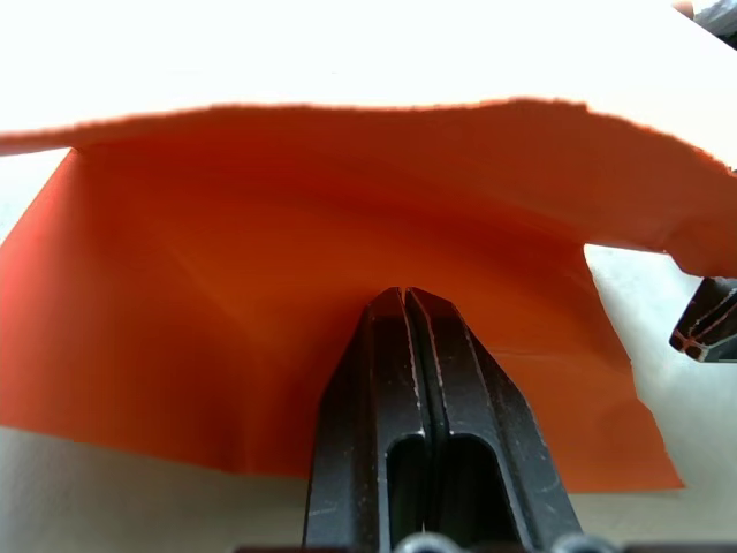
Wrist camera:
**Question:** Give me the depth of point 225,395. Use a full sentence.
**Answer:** The distance from the camera to point 225,395 comes out to 7.7 cm.

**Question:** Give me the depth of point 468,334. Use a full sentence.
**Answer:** The distance from the camera to point 468,334 comes out to 7.2 cm.

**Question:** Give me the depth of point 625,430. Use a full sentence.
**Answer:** The distance from the camera to point 625,430 comes out to 10.6 cm.

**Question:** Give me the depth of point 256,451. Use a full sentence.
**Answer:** The distance from the camera to point 256,451 comes out to 7.3 cm.

